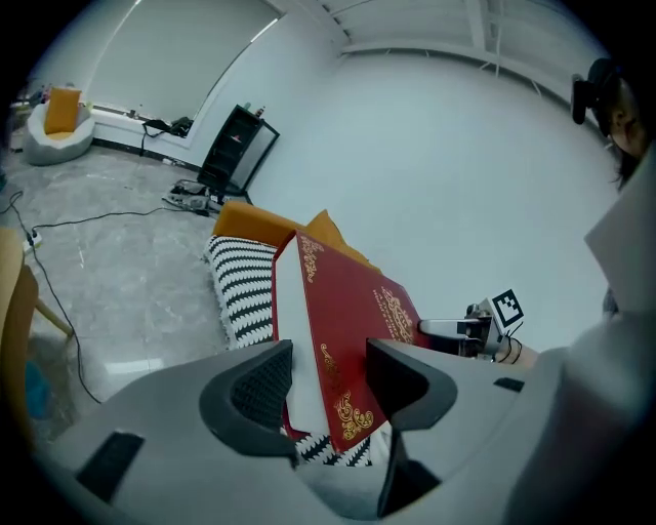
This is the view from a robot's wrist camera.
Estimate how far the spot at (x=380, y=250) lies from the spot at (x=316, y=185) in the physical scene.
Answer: 79.8 cm
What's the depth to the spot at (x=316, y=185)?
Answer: 122.3 cm
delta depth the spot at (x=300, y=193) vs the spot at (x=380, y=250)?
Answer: 43.9 cm
